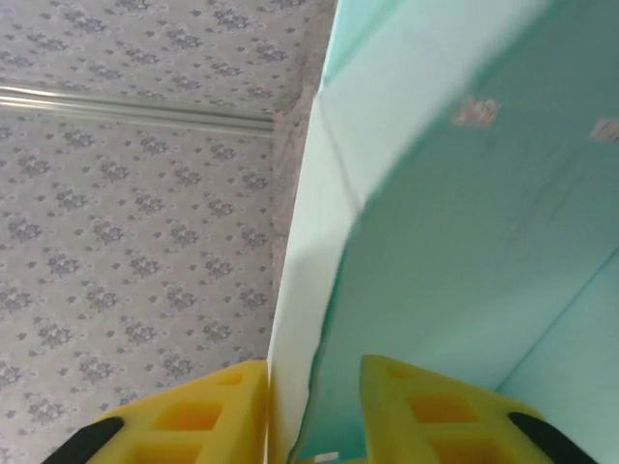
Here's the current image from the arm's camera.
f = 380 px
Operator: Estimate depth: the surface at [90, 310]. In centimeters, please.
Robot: 62.9 centimeters.
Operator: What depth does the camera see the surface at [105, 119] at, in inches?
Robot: 27.5 inches.
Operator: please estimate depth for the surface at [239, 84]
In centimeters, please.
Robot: 66.3 centimeters.
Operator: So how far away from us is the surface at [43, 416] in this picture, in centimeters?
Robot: 58.3 centimeters.
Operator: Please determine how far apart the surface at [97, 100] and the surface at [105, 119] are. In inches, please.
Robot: 1.4 inches.
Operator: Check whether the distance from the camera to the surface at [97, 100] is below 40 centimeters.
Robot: No.
